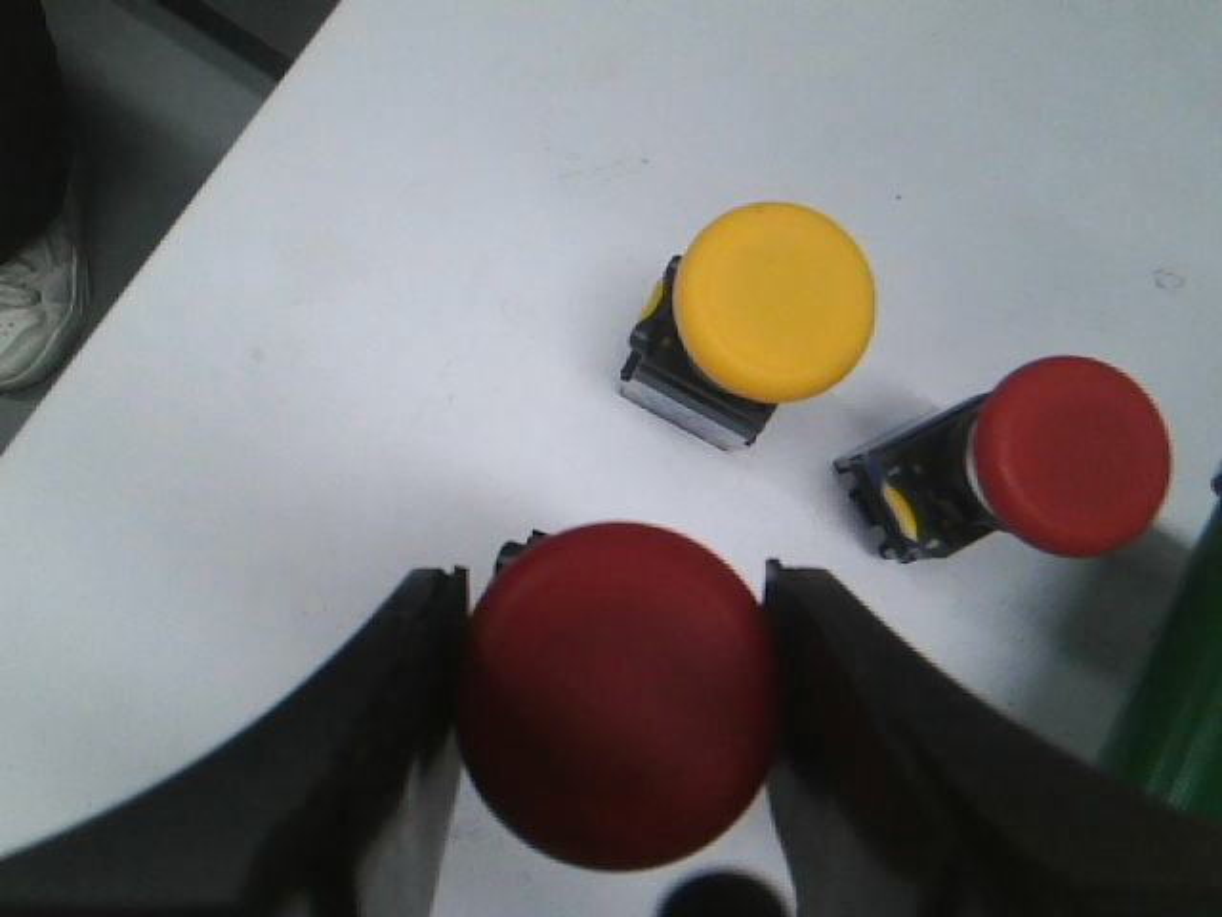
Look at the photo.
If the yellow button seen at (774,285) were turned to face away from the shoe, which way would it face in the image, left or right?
right
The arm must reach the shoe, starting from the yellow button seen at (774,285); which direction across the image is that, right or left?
left
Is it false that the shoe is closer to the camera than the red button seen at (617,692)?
yes
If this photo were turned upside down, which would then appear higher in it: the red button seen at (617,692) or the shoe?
the red button
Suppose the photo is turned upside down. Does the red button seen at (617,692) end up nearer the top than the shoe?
yes
